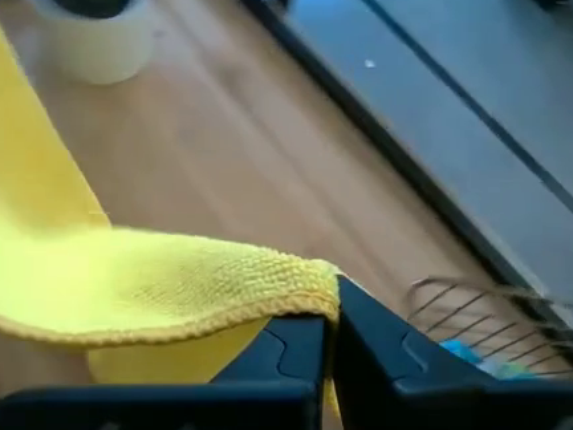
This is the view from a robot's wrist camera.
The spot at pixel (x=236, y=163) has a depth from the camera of 43.3 cm.
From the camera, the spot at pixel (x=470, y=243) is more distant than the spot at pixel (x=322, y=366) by 38.1 cm.
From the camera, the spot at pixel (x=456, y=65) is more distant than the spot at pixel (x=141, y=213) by 165.3 cm.
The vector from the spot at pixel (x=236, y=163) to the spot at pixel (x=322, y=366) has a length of 37.4 cm.
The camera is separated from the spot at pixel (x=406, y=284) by 41.8 cm.
